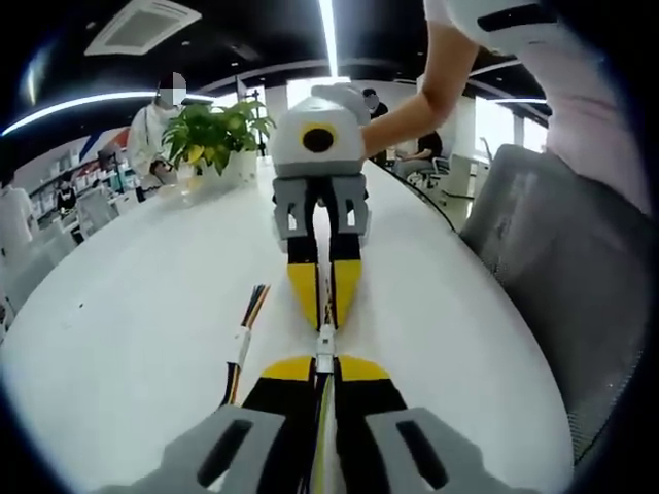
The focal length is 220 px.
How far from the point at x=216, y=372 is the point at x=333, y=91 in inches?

They're about 9.9 inches apart.

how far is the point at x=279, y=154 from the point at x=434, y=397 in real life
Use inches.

About 8.4 inches.

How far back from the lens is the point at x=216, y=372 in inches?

Close to 5.1 inches.

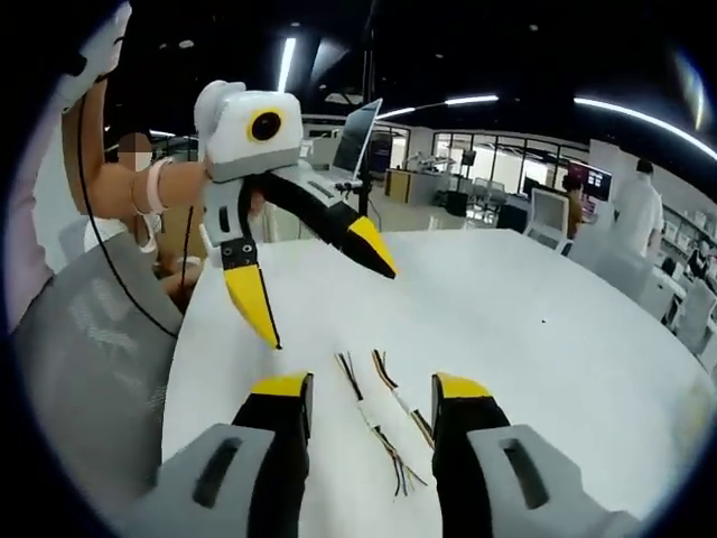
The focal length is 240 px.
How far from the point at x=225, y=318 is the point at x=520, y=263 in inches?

They're about 29.0 inches apart.

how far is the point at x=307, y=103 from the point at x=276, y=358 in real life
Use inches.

About 240.2 inches.

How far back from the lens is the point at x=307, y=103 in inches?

Close to 177.8 inches.

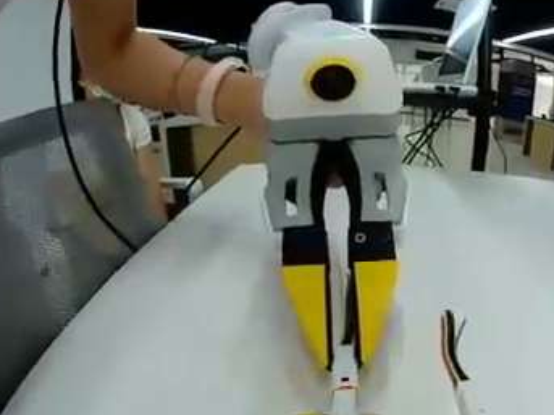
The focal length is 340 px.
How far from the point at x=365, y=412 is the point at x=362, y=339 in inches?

They're about 1.5 inches apart.

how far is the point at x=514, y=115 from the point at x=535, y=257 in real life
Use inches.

About 231.2 inches.

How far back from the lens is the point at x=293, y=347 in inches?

Close to 7.2 inches.

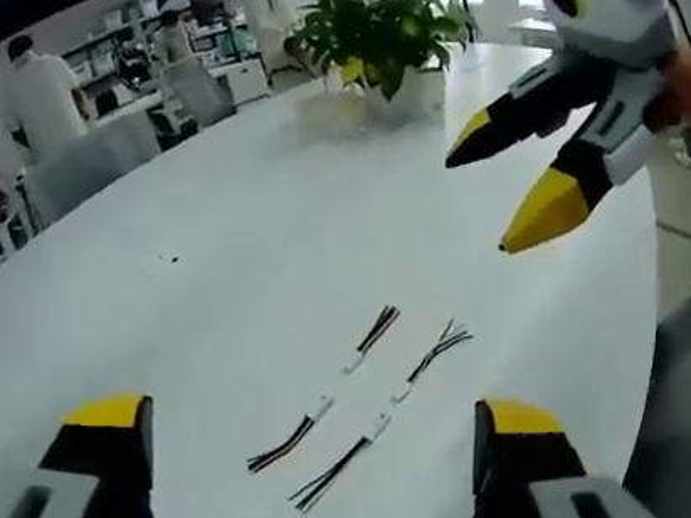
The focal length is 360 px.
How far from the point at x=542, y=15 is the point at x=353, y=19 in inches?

They're about 183.4 inches apart.

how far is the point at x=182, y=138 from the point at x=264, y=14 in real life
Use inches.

About 64.0 inches.

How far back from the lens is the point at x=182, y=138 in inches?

Close to 98.3 inches.

